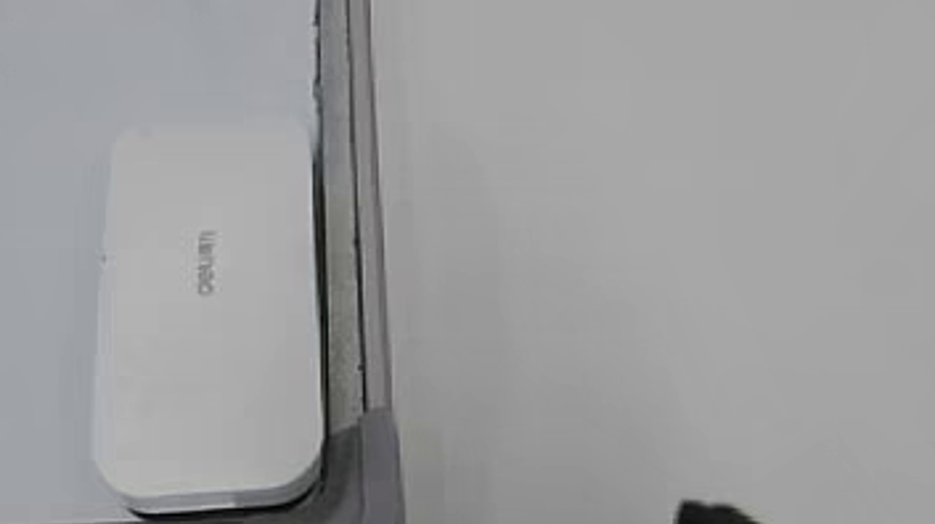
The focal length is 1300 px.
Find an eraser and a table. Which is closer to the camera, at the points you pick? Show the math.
Eraser: pixel (202, 308), depth ~ 35.8 cm
Table: pixel (753, 138), depth ~ 42.4 cm
Compare the depths: 35.8 < 42.4
Closer to the camera: eraser
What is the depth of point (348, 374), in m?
0.38
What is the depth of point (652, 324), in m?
0.39
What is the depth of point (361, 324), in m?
0.39
